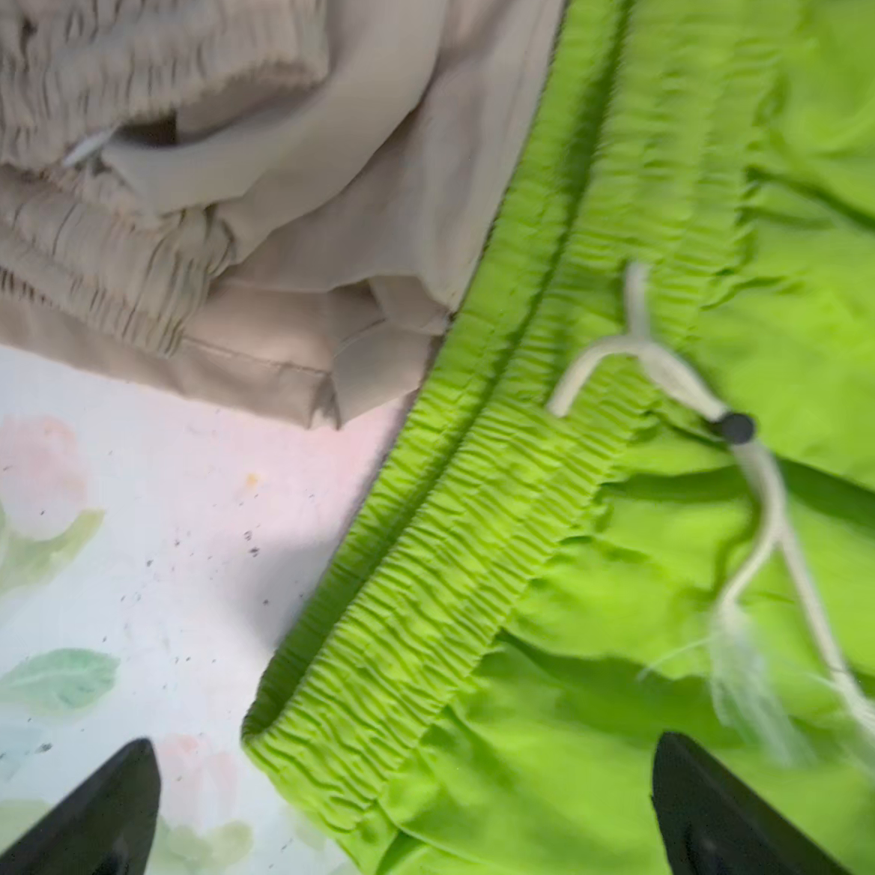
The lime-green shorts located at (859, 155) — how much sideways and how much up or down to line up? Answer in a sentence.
Move 6 inches to the right and 4 inches up.

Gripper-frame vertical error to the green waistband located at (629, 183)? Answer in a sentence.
Nudge it 4 inches up.

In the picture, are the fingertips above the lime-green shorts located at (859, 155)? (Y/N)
N.

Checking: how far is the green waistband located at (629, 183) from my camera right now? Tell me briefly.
Approximately 6 inches.

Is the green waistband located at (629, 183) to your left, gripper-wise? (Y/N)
N

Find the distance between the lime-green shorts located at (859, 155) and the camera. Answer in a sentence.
The depth is 6 inches.

